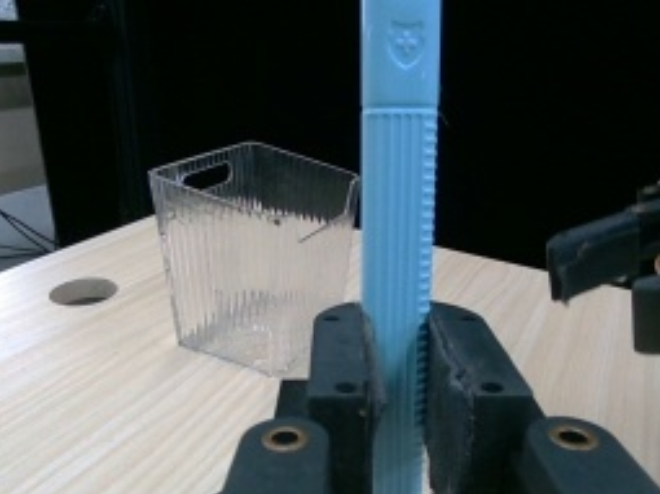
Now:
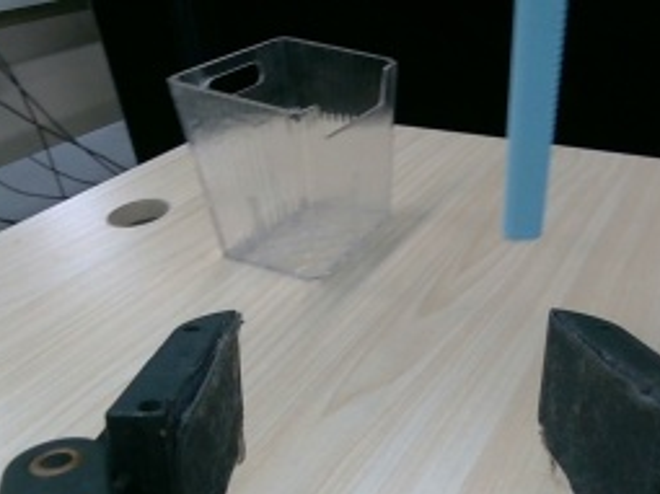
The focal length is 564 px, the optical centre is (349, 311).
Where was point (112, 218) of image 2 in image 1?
[55, 295]
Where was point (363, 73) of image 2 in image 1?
[329, 183]
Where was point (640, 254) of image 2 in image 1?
[569, 365]
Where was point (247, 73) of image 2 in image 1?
[217, 172]
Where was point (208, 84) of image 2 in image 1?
[183, 179]
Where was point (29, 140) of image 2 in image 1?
out of view
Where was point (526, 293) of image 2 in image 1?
hidden
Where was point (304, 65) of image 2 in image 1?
[271, 169]
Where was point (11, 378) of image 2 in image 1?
out of view
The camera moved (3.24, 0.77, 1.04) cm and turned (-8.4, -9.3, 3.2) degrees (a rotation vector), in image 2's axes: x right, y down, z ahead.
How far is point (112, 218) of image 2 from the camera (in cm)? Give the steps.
Same point in image 1: (55, 295)
Lens distortion: small
Without the rotation = (55, 295) rotated by (8.4, 9.3, -3.2) degrees = (158, 228)
Disparity in x = 158 - 112 = 46 px
Pixels from centre = 158 - 349 = -191 px
Depth = (focal length · move right - pixels from centre · move ahead) / disparity = (564 · 3.24 - (-191) · 1.04) / 46 = (1827.36 - (-198.64)) / 46 = 2026 / 46 = 44.0 cm
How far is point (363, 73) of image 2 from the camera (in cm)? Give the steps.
Same point in image 1: (329, 183)
Lens distortion: small
Without the rotation = (329, 183) rotated by (8.4, 9.3, -3.2) degrees = (412, 90)
Disparity in x = 412 - 363 = 49 px
Pixels from centre = 412 - 349 = 63 px
Depth = (focal length · move right - pixels from centre · move ahead) / disparity = (564 · 3.24 - 63 · 1.04) / 49 = (1827.36 - 65.52) / 49 = 1761.84 / 49 = 36.0 cm
